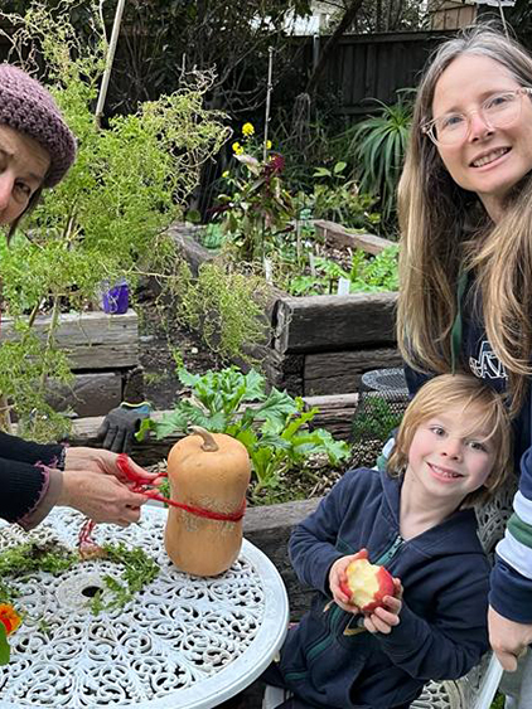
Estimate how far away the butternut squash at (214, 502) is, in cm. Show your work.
Edge pixels: (213, 433), (195, 576)
True span ≈ 29.6 cm
Span in pixels = √((213 - 195)² + (576 - 433)²) = 144 px
Focal length ≈ 850 px
Depth = focal length · true span / span in pixels = 850 · 29.6 / 144 = 174.7 cm
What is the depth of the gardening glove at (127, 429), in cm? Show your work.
Edge pixels: (145, 401), (114, 451)
True span ≈ 17.1 cm
Span in pixels = √((145 - 114)² + (451 - 401)²) = 59 px
Depth = focal length · true span / span in pixels = 850 · 17.1 / 59 = 246.4 cm
